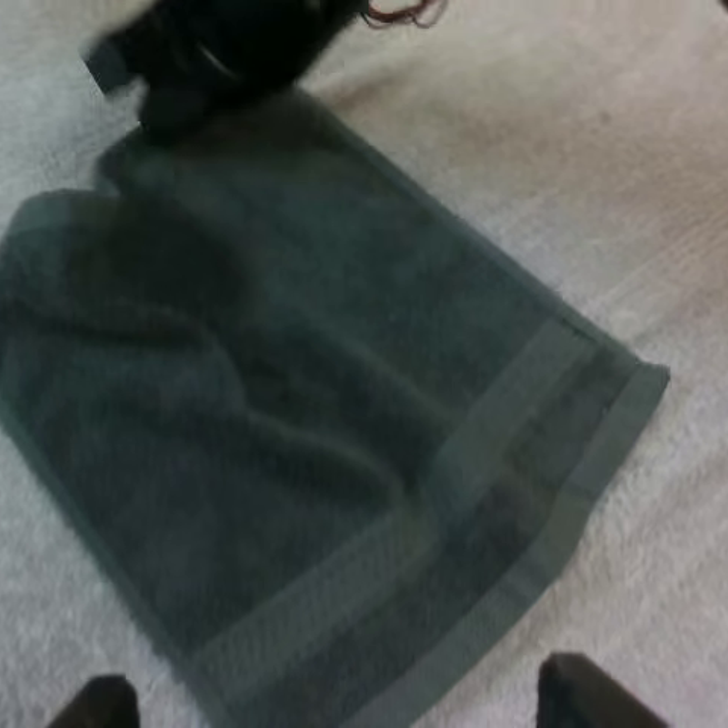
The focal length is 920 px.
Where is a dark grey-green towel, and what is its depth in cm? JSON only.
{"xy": [326, 433], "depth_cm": 39.1}
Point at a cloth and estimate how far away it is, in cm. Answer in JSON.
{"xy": [586, 129], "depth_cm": 49.7}
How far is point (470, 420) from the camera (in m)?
0.412
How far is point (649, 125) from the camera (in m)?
0.509
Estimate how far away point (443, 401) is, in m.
0.411
